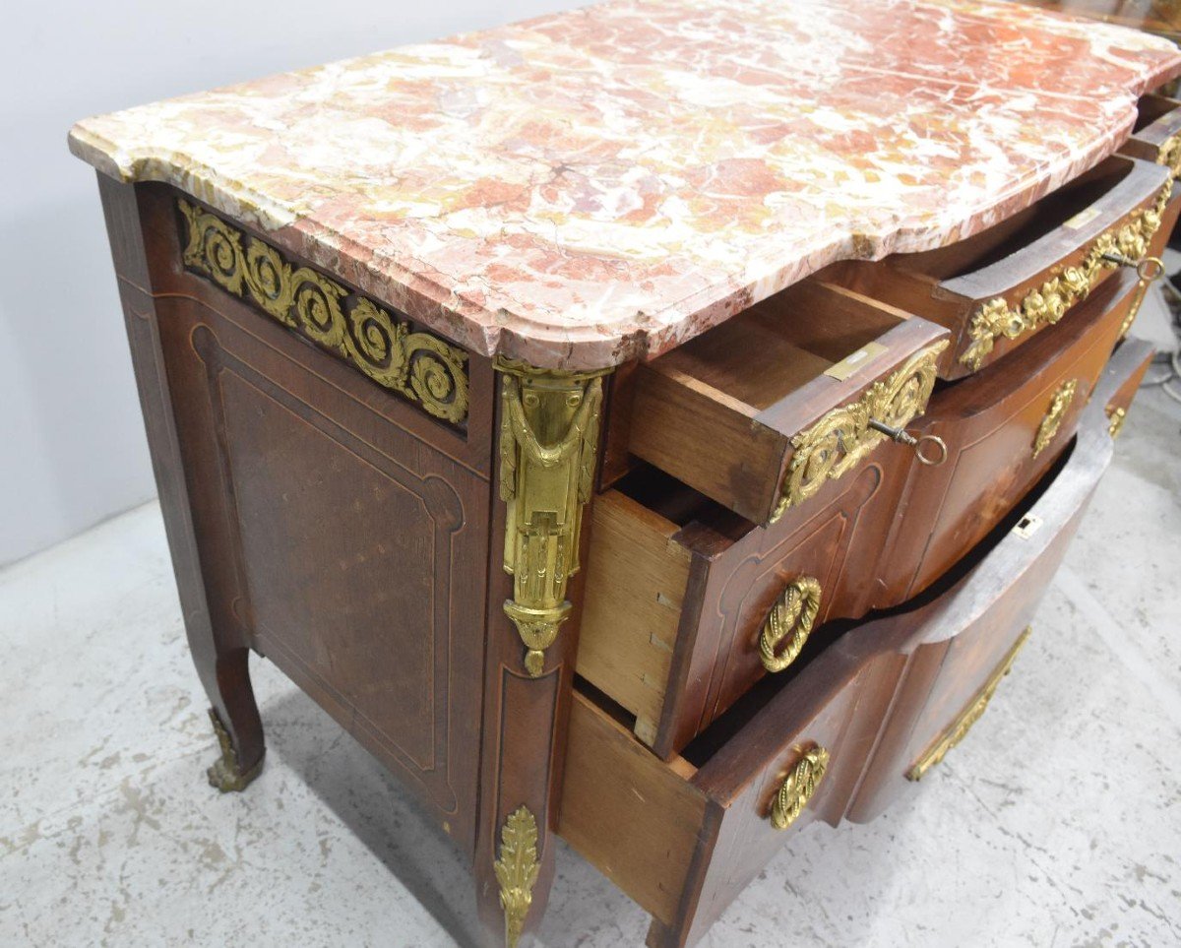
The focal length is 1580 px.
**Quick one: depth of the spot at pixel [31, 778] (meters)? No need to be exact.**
1.88 meters

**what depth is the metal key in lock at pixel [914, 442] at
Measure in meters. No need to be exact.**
1.33 meters

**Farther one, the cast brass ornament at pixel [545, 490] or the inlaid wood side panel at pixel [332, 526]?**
The inlaid wood side panel

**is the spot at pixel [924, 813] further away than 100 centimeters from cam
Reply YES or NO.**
YES

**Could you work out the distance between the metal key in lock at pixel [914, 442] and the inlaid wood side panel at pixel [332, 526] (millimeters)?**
541 millimeters

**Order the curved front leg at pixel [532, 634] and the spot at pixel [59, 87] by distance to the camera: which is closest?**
The curved front leg at pixel [532, 634]

